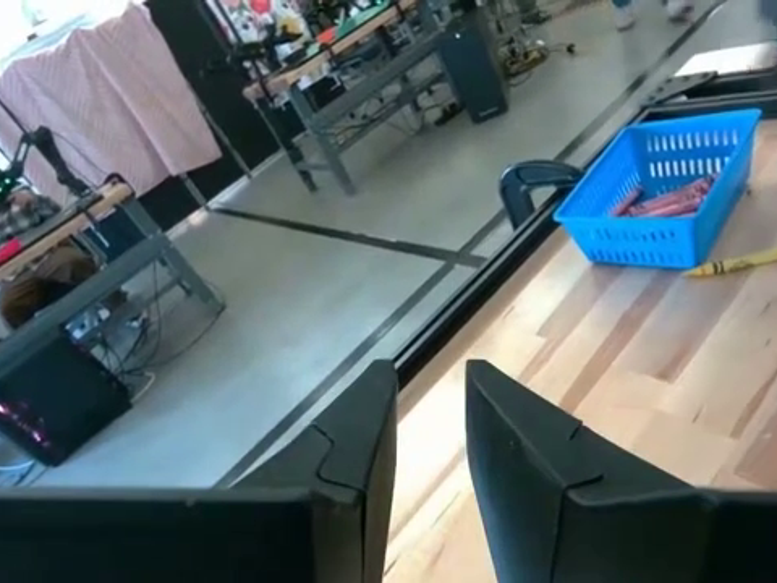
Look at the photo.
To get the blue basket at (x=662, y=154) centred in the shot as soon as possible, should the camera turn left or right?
Right
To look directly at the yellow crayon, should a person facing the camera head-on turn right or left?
Left
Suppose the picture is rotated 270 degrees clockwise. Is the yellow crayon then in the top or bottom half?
Top
